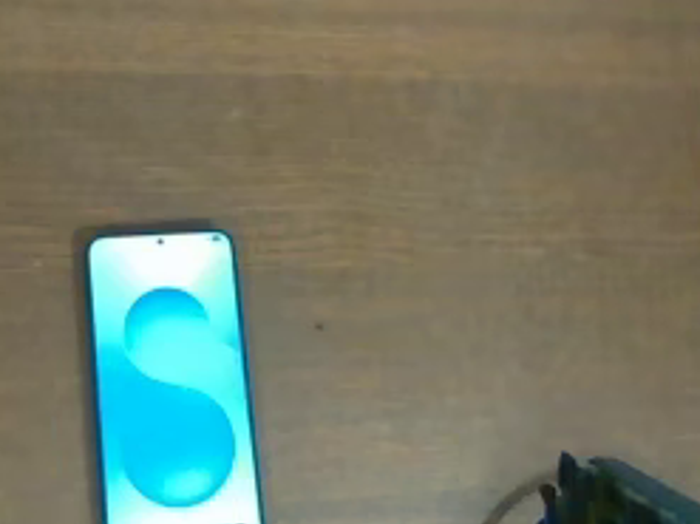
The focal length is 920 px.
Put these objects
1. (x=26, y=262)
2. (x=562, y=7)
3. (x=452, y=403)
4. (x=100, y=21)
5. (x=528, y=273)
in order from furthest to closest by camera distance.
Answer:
(x=562, y=7)
(x=528, y=273)
(x=452, y=403)
(x=100, y=21)
(x=26, y=262)

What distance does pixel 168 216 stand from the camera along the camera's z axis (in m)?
0.47

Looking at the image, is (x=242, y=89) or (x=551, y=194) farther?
(x=551, y=194)

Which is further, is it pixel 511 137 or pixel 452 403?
pixel 511 137

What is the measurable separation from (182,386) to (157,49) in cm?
17.9

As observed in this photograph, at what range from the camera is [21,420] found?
16.51 inches

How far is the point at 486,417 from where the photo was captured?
51.5 cm

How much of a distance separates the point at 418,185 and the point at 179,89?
0.466 feet

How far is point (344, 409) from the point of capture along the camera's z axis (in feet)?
1.59

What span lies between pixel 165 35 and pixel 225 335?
0.17m

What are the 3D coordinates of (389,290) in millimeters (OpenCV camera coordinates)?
(18, 14, 507)

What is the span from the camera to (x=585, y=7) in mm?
596

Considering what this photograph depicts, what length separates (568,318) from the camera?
1.792 ft

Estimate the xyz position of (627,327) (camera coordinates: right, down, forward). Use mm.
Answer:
(149, 34, 560)

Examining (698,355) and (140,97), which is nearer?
(140,97)

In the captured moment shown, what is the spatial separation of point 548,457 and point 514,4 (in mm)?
261

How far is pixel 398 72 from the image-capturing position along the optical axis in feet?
1.76

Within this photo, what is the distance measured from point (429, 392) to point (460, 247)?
0.266 feet

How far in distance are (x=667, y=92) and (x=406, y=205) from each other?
0.20 meters

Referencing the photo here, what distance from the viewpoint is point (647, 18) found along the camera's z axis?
612mm

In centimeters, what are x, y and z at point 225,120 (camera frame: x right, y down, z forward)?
(-6.7, -7.6, 48.9)

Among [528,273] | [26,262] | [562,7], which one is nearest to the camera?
[26,262]

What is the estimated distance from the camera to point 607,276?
0.56 metres
